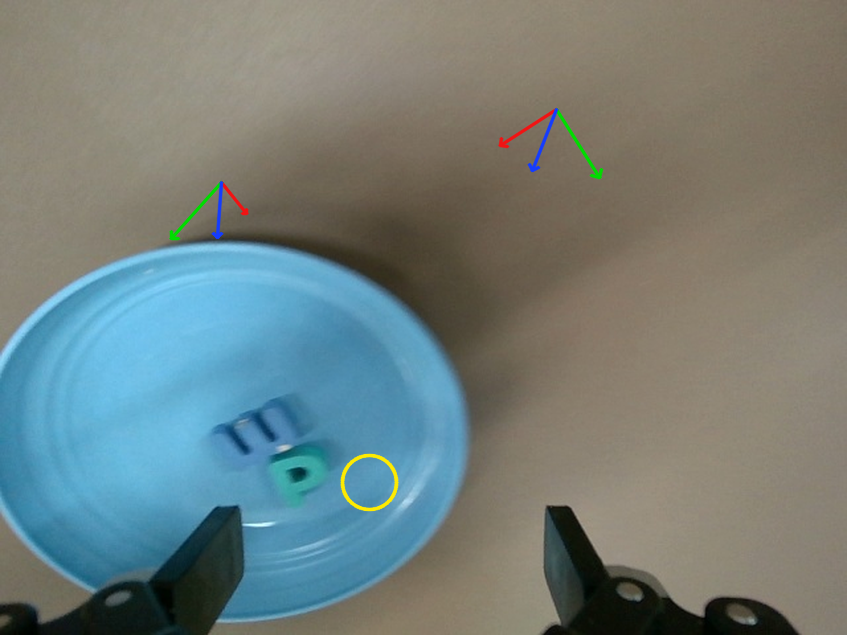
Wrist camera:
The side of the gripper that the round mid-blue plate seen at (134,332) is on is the left.
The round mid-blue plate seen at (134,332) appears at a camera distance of 8.3 inches.
